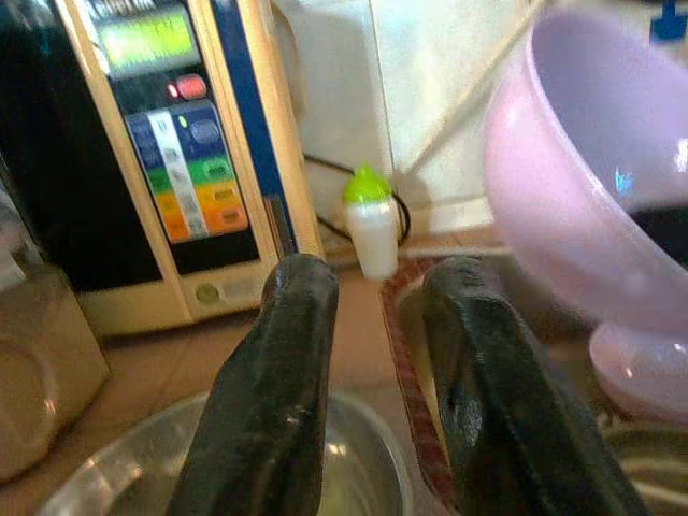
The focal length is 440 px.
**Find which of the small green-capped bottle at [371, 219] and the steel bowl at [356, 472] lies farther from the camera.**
The small green-capped bottle is the farther one.

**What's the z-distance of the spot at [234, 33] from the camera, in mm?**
Estimated at 299 millimeters.

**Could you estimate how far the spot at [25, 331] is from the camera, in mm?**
I'd estimate 264 millimeters.

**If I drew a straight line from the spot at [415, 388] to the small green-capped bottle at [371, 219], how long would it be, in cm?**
Somewhere around 17.4 centimeters.

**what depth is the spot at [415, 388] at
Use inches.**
About 11.4 inches.

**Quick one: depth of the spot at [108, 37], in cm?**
The depth is 29.4 centimeters.

